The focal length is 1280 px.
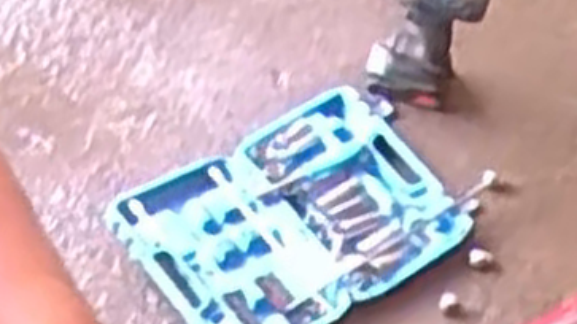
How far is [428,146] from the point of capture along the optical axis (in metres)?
1.703

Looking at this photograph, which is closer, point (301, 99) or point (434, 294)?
point (434, 294)

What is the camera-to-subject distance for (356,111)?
1729 millimetres

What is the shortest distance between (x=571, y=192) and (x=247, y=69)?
1.531ft

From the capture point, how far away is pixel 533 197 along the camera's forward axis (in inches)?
66.79

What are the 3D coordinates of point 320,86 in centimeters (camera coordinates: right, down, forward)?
(4.5, -10.7, 181.1)

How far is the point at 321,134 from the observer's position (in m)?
1.704

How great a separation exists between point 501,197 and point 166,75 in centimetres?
48.6

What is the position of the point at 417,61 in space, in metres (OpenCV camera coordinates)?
(0.175, -0.137, 1.730)

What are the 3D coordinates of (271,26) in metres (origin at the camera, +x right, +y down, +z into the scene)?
(-0.026, -0.200, 1.876)

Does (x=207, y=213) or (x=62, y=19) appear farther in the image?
(x=62, y=19)

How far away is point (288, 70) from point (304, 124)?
119mm

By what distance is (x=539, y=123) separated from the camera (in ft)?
5.776

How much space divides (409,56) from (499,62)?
0.154 meters

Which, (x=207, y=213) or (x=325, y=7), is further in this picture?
(x=325, y=7)

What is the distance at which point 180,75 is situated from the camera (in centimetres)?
176.5

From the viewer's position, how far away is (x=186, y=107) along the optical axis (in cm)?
172.0

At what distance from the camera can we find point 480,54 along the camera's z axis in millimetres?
1817

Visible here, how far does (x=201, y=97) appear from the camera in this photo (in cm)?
173.5

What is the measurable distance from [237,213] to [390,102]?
0.285 metres

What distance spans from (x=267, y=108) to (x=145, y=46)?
195 millimetres
